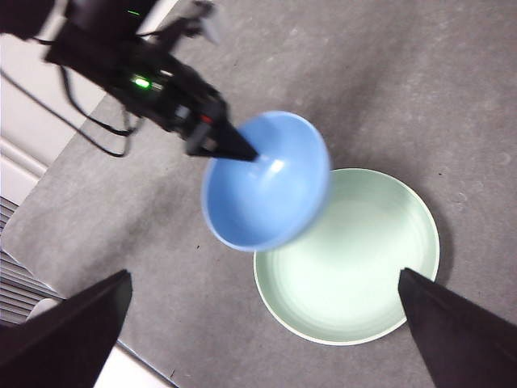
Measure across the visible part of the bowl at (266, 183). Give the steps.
Physical size ≈ 14.5 cm
Edges: (220, 240), (314, 127)
Size in pixels = sqrt((314 - 220)^2 + (240 - 127)^2) = 147 px
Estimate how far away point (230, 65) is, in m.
0.706
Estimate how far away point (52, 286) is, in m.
0.598
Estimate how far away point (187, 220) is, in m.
0.545
